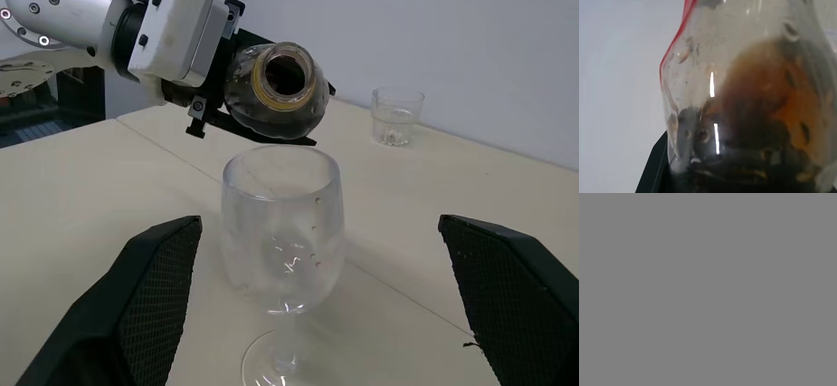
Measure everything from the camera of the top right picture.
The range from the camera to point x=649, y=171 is 6.2 cm.
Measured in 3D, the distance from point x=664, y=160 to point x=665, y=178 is 0.7 cm.
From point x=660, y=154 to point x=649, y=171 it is 0.8 cm.
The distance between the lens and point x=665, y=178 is 6.2 cm.
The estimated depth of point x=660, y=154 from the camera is 6.8 cm.
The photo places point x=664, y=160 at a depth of 6.6 cm.
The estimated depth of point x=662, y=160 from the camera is 6.6 cm.
